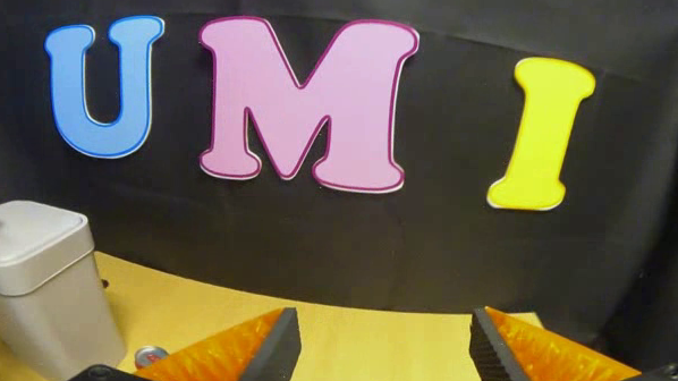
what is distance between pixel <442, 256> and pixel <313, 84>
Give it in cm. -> 38.1
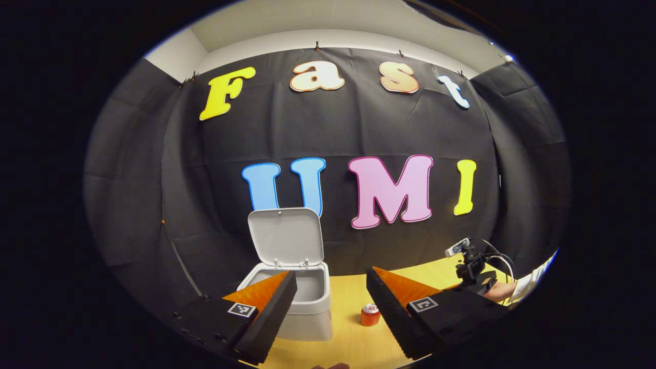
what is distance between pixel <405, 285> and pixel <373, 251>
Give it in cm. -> 62.1
